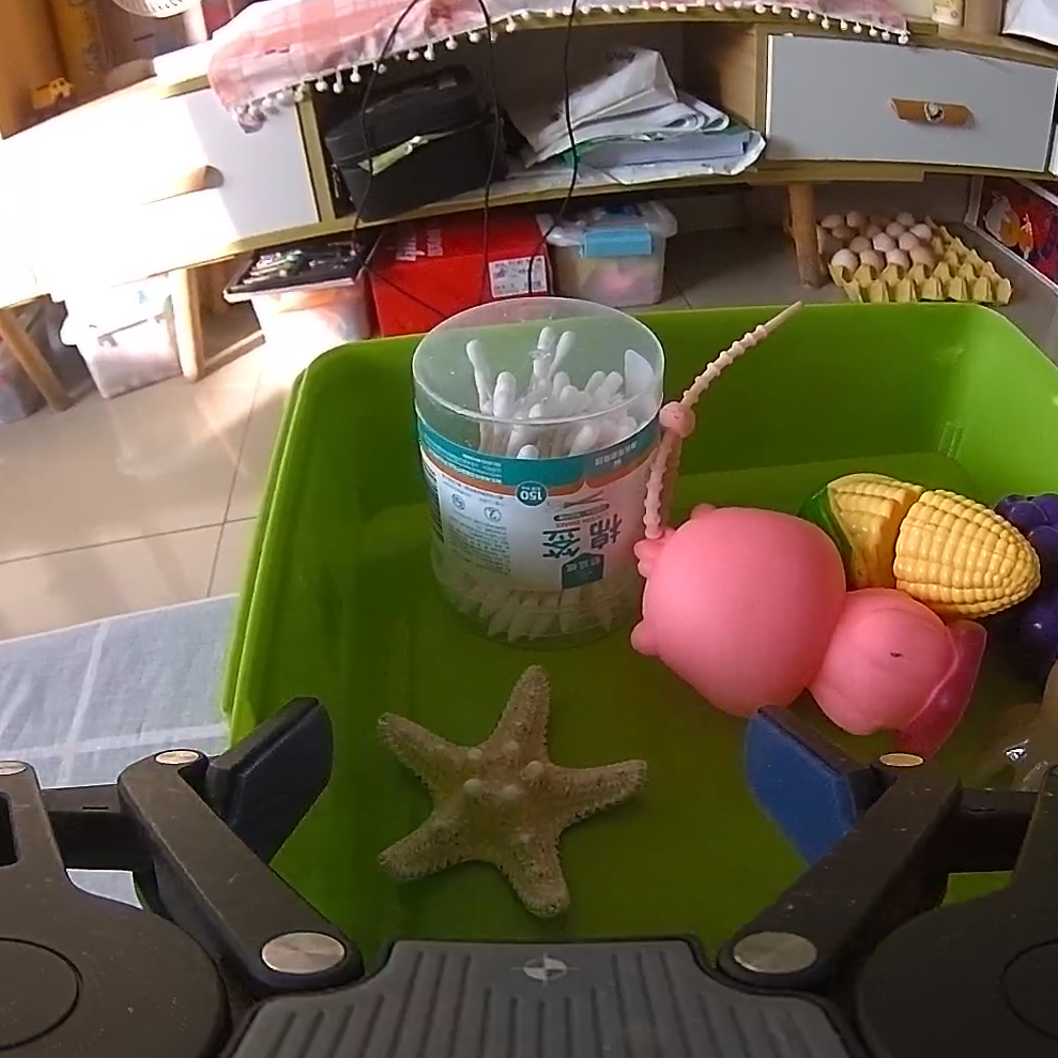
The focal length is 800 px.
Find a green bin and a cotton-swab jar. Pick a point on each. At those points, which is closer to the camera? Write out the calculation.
Green bin: at (929, 392), depth ≈ 27.9 cm
Cotton-swab jar: at (536, 397), depth ≈ 19.5 cm
Comparison: 19.5 < 27.9
Answer: cotton-swab jar
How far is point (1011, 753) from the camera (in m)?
0.173
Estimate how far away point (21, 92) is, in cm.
74.8
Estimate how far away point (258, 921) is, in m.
0.064
